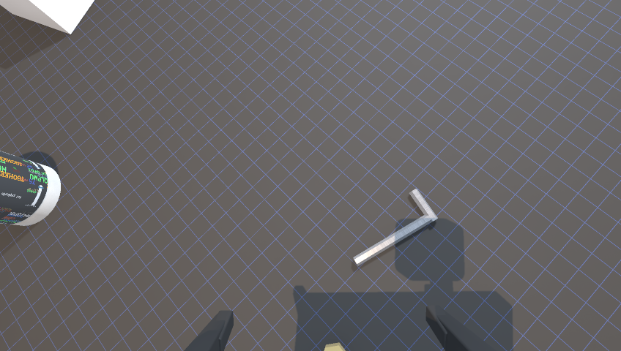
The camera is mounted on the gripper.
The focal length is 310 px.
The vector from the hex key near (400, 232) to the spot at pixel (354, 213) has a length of 44 millimetres.
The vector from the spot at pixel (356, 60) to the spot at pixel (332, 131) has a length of 84 millimetres.
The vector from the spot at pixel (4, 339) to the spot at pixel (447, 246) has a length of 415 millimetres.
